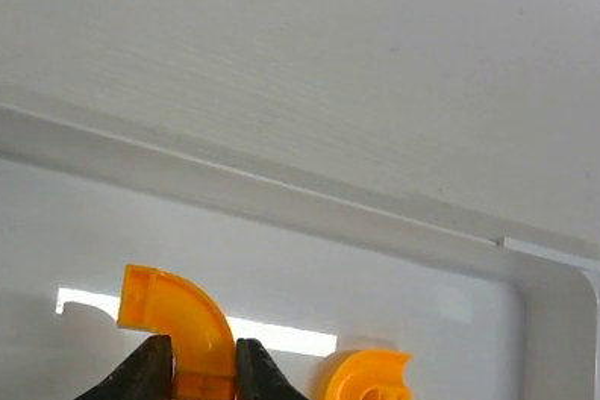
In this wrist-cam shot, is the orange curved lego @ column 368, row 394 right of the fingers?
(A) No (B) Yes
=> (B)
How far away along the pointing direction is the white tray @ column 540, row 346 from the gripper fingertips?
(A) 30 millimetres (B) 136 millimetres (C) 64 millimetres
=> (C)
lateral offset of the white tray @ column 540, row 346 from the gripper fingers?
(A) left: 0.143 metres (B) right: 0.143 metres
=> (B)
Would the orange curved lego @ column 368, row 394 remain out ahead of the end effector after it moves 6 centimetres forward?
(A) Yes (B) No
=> (B)
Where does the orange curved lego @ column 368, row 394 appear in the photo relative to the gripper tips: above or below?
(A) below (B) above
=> (A)
